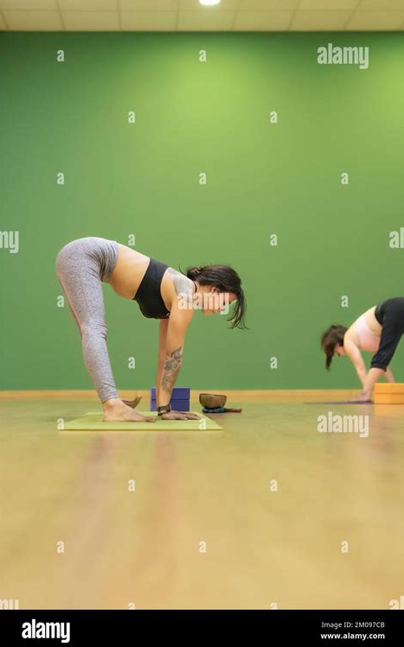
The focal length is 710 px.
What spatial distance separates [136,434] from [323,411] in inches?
64.5

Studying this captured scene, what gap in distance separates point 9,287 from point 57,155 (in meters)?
1.16

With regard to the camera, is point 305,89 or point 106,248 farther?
point 305,89

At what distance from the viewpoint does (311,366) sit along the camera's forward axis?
5811 millimetres

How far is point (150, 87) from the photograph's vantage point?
595 cm

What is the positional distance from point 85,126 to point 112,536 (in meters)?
5.37

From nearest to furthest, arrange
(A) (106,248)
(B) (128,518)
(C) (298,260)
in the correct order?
(B) (128,518) → (A) (106,248) → (C) (298,260)

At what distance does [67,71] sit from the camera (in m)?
5.96

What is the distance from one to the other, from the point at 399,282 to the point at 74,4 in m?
3.40

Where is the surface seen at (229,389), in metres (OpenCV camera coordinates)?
(0.22, 0.53, 5.78)

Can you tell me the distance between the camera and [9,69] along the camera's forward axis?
5946 millimetres

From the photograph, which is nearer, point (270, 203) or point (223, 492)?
point (223, 492)

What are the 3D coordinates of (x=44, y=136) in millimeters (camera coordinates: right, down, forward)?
(-1306, -1550, 5925)

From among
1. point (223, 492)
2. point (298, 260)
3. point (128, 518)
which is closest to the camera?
point (128, 518)

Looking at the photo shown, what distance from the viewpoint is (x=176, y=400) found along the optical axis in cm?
400

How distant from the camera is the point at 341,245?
19.5 feet

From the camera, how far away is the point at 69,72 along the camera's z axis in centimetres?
596

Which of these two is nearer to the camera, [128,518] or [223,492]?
[128,518]

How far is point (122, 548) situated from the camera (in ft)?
3.07

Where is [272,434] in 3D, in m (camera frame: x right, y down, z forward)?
(0.26, 0.40, 2.57)

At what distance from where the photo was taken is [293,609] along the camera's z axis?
0.72 m

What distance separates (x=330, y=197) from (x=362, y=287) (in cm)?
80

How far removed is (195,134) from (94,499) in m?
5.04
